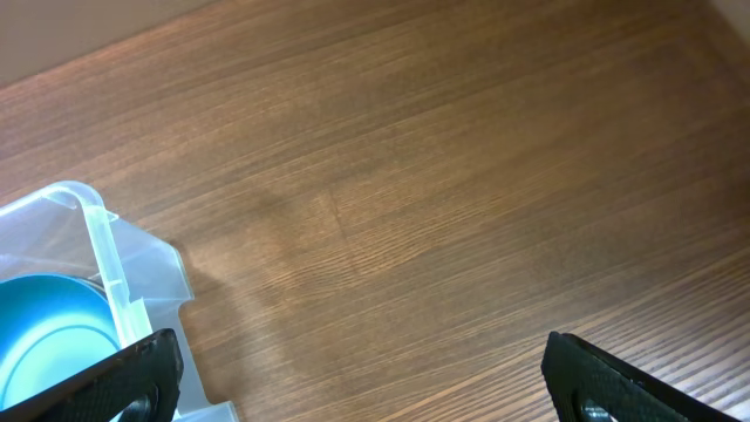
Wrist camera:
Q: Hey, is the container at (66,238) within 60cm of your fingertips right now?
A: yes
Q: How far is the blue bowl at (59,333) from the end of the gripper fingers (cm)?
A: 40.8cm
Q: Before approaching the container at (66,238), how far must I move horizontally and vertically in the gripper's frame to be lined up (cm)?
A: left 25.6cm, down 8.1cm
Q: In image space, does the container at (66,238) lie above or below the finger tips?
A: above
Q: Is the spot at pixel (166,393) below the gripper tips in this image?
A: yes
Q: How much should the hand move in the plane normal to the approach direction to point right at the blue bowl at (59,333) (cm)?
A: left 30.0cm, down 18.6cm
